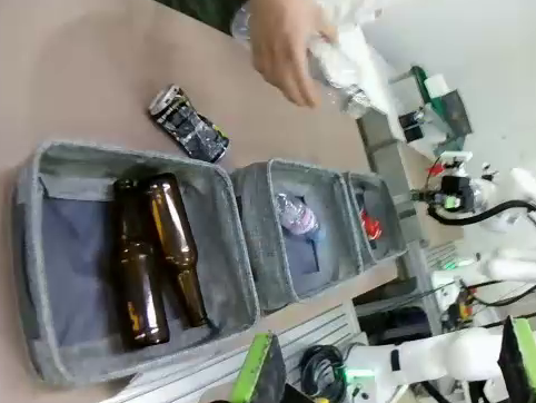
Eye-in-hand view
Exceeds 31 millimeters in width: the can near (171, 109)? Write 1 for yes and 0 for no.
1

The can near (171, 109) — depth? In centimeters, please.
The can near (171, 109) sits about 52.7 centimeters away.

